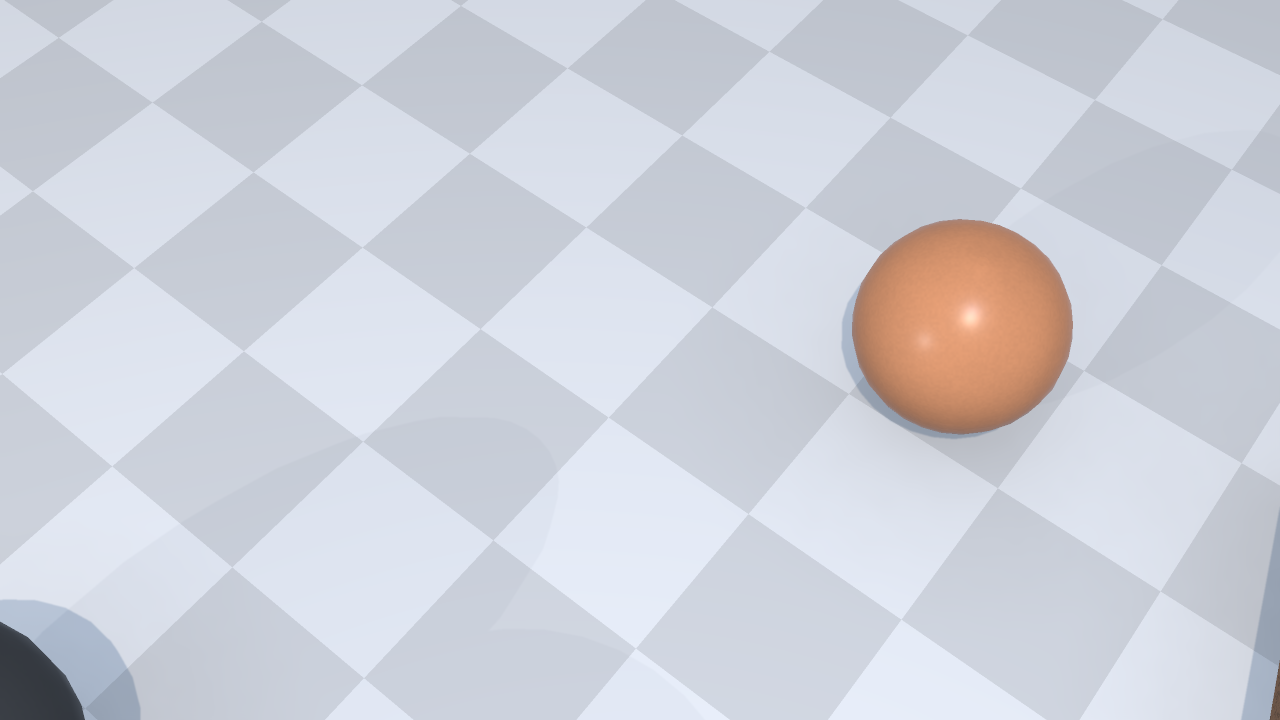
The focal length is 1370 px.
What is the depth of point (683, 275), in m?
0.31
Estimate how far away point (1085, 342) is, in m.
0.30
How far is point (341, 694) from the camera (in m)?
0.25
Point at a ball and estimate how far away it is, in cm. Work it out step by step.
Position in the image: (962, 326)
Endpoints: (865, 278), (1059, 375)
Size in the image = sqrt((1059 - 865)**2 + (375 - 278)**2) = 217 px
Actual size ~ 4.1 cm
Distance from the camera = focal length * actual size / size in the image = 1370 * 4.1 / 217 = 25.9 cm
